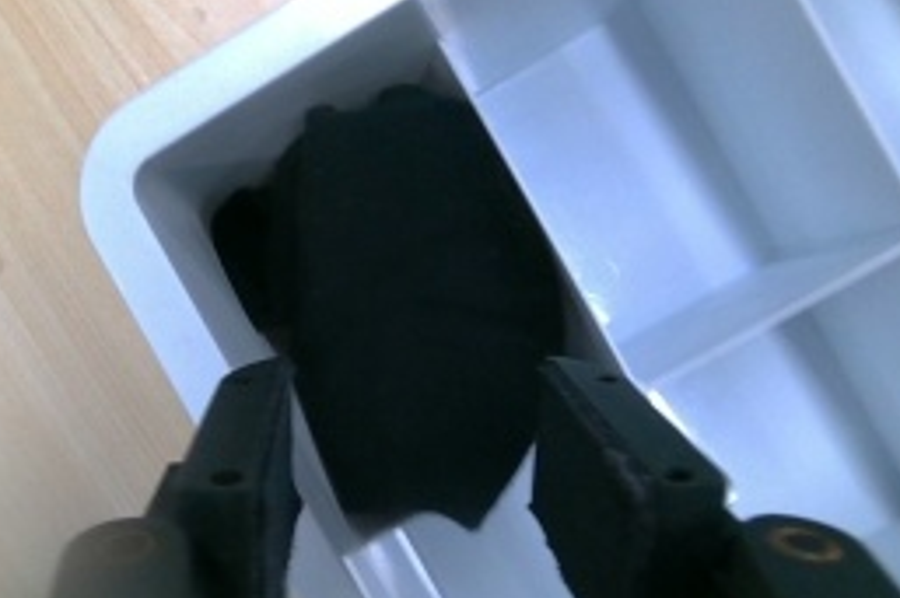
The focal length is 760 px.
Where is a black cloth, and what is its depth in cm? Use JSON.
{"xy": [383, 253], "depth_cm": 13.7}
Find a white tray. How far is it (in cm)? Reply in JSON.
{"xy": [789, 127], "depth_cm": 15.6}
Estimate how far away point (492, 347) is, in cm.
13.6
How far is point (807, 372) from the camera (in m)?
0.189
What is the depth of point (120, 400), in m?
0.203
